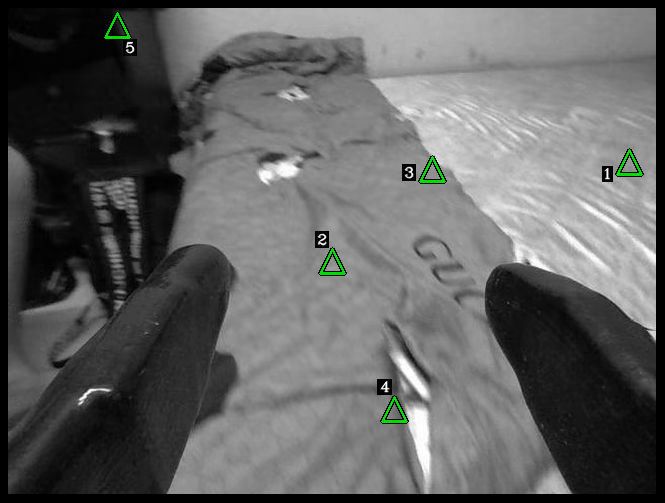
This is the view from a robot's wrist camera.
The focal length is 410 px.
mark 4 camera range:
30.9 cm
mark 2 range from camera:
49.1 cm
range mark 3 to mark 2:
28.5 cm
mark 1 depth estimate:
74.6 cm
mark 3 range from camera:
67.4 cm
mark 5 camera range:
84.7 cm
